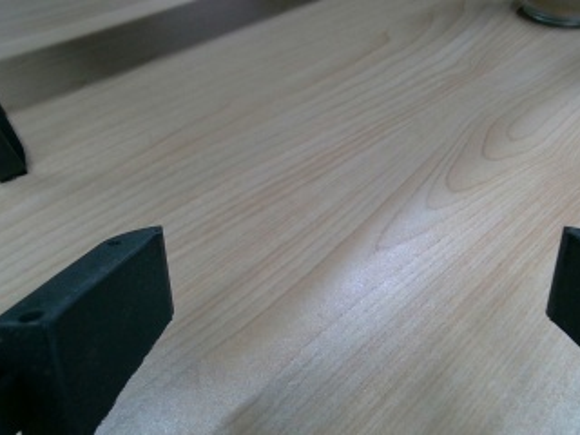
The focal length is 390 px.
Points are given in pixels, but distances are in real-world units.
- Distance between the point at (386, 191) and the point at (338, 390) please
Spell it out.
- Eighty-nine millimetres.
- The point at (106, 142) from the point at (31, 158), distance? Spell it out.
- Thirty-six millimetres.
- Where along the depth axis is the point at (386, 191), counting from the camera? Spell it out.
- One hundred seventy-two millimetres.
